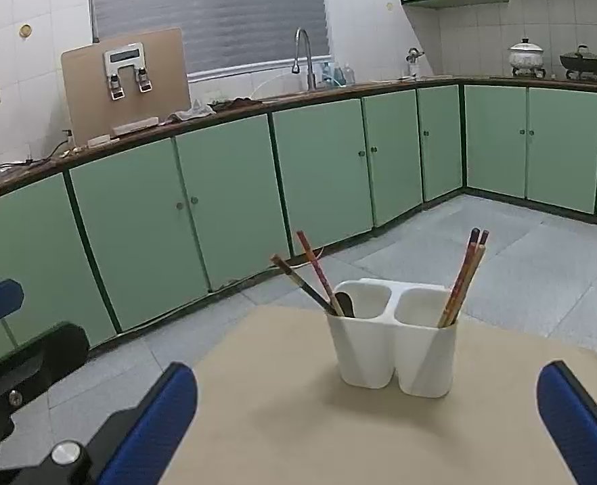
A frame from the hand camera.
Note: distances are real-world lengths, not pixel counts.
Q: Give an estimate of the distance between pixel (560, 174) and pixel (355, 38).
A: Straight-line distance, pixel (560, 174) to pixel (355, 38): 155 centimeters.
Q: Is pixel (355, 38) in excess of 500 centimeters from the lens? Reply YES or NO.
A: NO
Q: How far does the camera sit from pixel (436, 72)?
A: In this image, the depth of pixel (436, 72) is roughly 292 centimeters.
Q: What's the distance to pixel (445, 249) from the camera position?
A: Pixel (445, 249) sits 193 centimeters from the camera.
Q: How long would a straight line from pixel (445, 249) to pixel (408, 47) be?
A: The real-world distance between pixel (445, 249) and pixel (408, 47) is approximately 167 centimeters.
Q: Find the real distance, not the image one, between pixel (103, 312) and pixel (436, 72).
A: In the real scene, pixel (103, 312) and pixel (436, 72) are separated by 281 centimeters, point to point.
